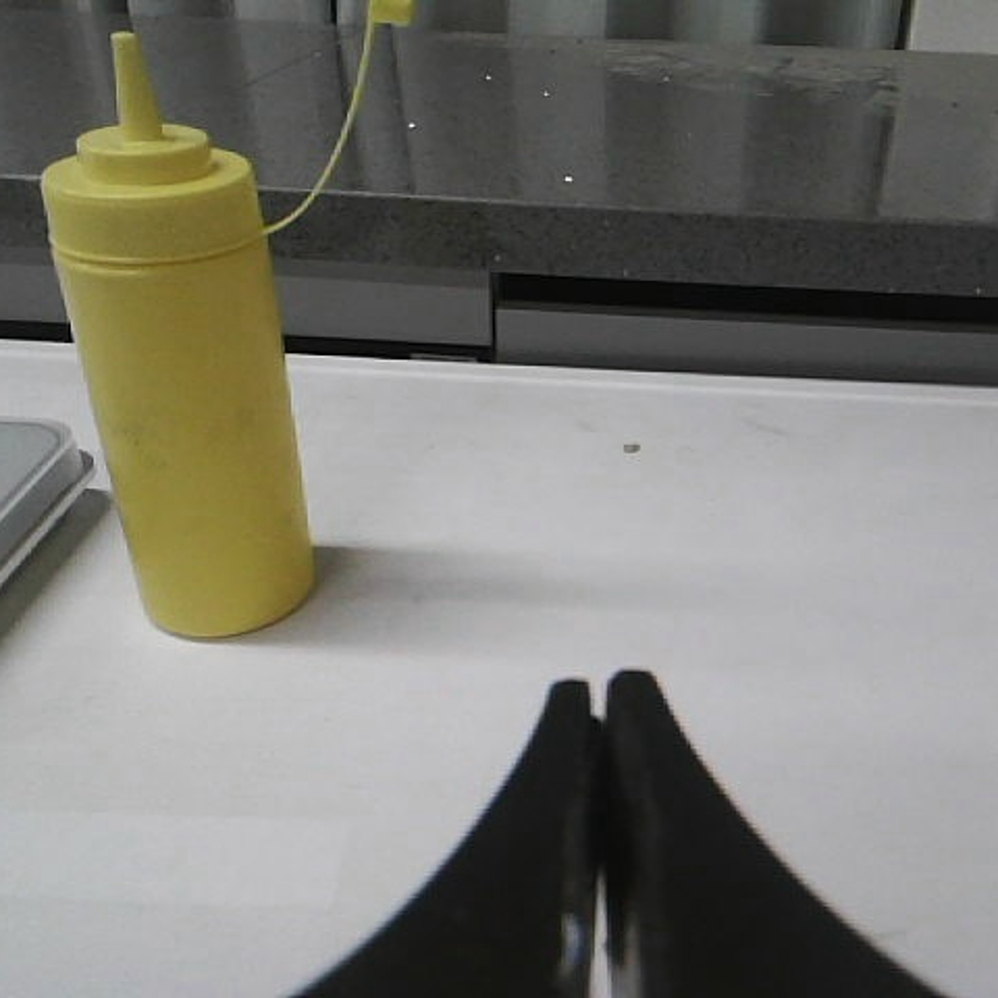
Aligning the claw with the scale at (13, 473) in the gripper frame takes 232 mm to the left and 68 mm down.
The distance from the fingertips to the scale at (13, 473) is 366 mm.
